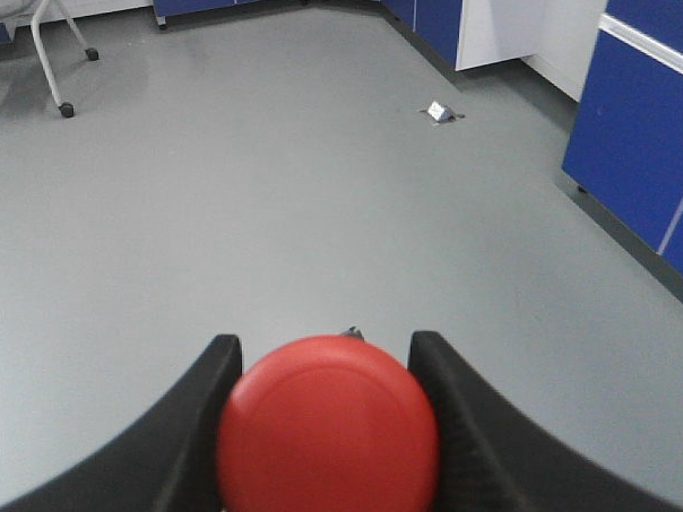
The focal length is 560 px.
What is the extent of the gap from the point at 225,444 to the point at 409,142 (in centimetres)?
191.0

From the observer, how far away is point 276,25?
8.880 ft

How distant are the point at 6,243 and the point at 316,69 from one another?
53.75 inches

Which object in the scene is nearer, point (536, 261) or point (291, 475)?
point (291, 475)

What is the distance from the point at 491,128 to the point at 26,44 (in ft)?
7.472

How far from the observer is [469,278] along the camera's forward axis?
1481 millimetres

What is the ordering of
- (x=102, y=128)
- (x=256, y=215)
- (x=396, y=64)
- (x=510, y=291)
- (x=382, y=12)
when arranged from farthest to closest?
1. (x=382, y=12)
2. (x=396, y=64)
3. (x=102, y=128)
4. (x=256, y=215)
5. (x=510, y=291)

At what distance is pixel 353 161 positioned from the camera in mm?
1875

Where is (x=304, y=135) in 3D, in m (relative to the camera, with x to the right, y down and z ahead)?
(-0.132, -0.438, 1.997)

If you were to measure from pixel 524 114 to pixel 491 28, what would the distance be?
1.174 feet

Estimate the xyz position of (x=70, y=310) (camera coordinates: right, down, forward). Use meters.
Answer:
(-0.703, 0.140, 1.450)

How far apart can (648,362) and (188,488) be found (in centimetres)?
142.2

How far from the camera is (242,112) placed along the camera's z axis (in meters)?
2.128

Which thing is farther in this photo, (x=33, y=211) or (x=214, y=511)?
(x=33, y=211)

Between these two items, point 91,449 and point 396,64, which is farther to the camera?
point 396,64

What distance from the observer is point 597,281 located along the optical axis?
1.462 metres

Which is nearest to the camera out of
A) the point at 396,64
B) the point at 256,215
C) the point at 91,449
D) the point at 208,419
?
the point at 208,419

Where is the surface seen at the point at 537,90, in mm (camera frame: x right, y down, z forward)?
(753, -636, 2152)

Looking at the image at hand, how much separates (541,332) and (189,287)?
0.895 metres

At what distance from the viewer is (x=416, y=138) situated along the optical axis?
195.8 cm

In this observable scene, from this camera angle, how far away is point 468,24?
2.045 m

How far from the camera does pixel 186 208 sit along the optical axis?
1728 mm

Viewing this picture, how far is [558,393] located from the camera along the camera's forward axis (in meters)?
1.240
